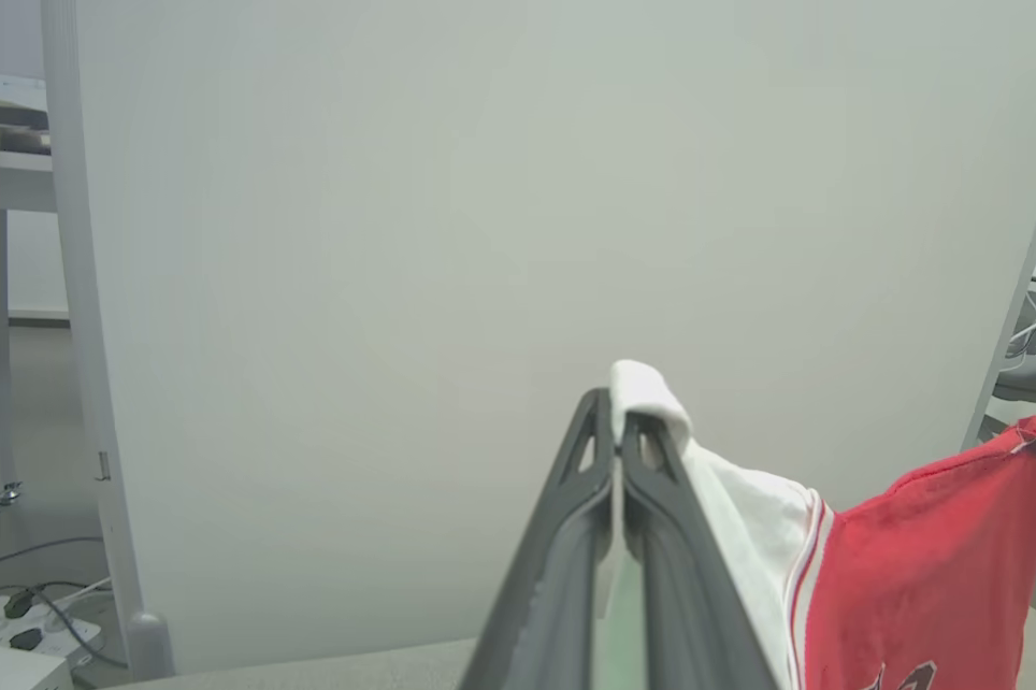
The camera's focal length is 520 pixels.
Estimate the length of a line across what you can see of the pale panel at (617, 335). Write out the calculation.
Actual size ≈ 116.7 cm
Opposite edges: (105, 335), (1001, 335)
Apparent size = 1001 - 105 = 896 px
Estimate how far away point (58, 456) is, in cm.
138.8
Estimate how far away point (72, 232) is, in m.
0.47
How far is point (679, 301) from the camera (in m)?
0.65
